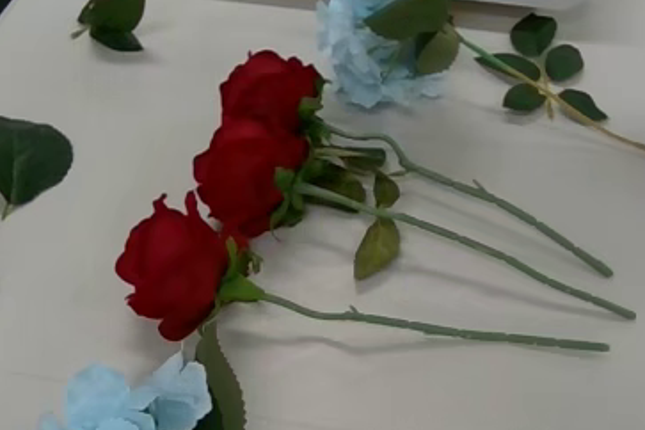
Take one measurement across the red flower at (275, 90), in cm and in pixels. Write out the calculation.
Real span ≈ 6.4 cm
Opposite edges: (225, 82), (311, 97)
Apparent span = sqrt((311 - 225)^2 + (97 - 82)^2) = 87 px
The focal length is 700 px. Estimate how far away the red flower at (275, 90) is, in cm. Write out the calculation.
Distance = focal length * real span / apparent span = 700 * 6.4 / 87 = 51.5 cm
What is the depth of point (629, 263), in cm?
49.5
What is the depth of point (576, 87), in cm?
60.5
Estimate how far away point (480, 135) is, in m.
0.57
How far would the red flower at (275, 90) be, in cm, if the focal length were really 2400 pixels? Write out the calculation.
Distance = focal length * real span / apparent span = 2400 * 6.4 / 87 = 176.6 cm
